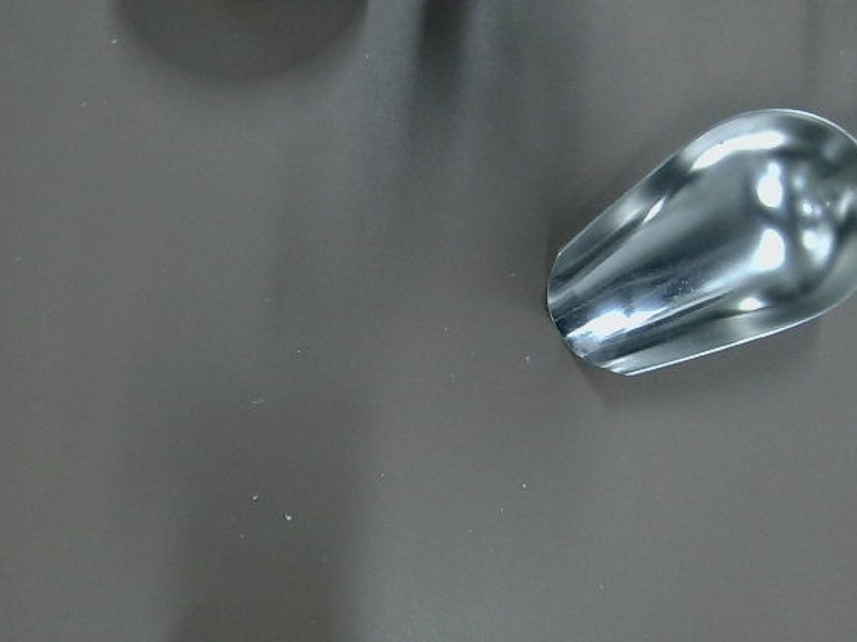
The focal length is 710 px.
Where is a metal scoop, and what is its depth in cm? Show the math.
Location: (742, 239)
Opposite edges: (680, 150), (753, 339)
Span in pixels = √((753 - 680)² + (339 - 150)²) = 203 px
Real span ≈ 9.3 cm
Distance from the camera = focal length · real span / span in pixels = 710 · 9.3 / 203 = 32.5 cm
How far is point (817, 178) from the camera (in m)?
0.321
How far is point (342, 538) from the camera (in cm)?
35.3
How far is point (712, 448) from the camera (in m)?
0.350
